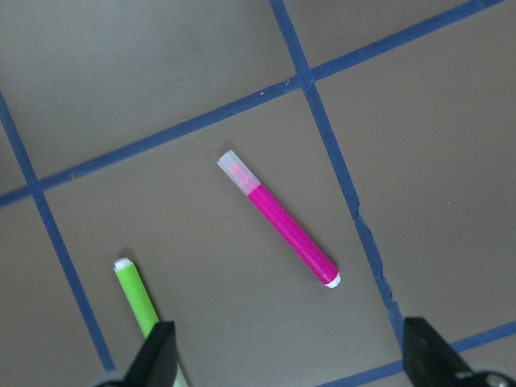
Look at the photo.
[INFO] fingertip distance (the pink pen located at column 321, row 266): 13 cm
